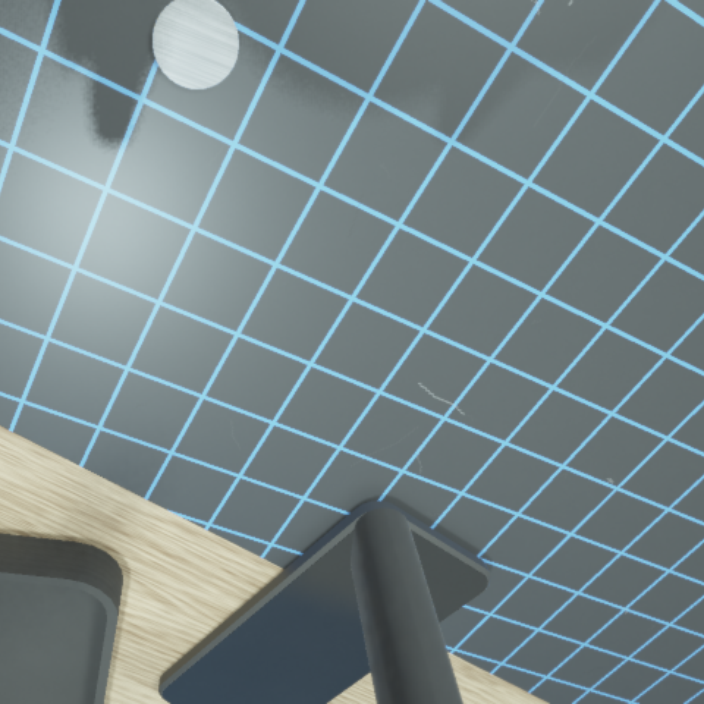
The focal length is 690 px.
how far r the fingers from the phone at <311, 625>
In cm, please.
20.7
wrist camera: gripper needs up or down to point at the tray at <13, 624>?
down
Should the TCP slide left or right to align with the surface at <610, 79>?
right
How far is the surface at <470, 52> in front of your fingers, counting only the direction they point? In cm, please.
11.5
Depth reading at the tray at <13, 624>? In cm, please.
29.9
